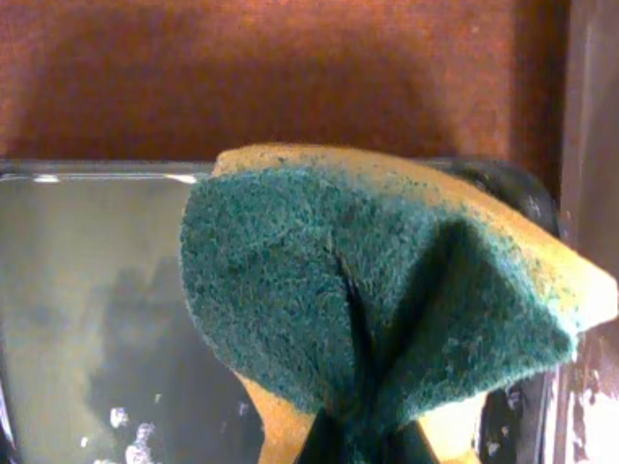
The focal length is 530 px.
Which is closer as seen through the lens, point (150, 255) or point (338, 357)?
point (338, 357)

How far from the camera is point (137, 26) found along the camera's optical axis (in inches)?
6.88

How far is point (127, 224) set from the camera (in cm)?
18.6

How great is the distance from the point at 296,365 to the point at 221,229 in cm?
2.7

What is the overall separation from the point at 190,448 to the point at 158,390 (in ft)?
0.088

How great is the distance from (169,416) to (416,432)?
0.146 m

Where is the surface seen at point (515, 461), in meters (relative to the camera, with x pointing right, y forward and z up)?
(0.083, 0.201, -0.093)

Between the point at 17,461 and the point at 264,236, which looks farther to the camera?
the point at 17,461

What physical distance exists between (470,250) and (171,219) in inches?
4.90

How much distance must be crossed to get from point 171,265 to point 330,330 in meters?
0.111

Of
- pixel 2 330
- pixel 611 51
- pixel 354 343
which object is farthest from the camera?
pixel 2 330

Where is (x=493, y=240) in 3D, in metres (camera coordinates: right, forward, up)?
(0.030, 0.083, -0.001)

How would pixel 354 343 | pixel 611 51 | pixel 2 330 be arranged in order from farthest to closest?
1. pixel 2 330
2. pixel 611 51
3. pixel 354 343

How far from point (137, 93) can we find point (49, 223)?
53 millimetres

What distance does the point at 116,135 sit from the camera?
0.598 feet

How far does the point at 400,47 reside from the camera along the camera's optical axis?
0.562ft

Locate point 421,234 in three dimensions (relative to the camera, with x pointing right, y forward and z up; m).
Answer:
(0.018, 0.085, 0.000)

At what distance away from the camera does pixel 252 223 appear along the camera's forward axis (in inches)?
3.62

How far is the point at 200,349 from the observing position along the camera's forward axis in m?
0.195

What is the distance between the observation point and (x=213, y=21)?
17.3cm

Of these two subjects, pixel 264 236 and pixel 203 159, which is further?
pixel 203 159

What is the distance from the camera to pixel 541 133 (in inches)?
6.85

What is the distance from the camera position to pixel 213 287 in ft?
0.320
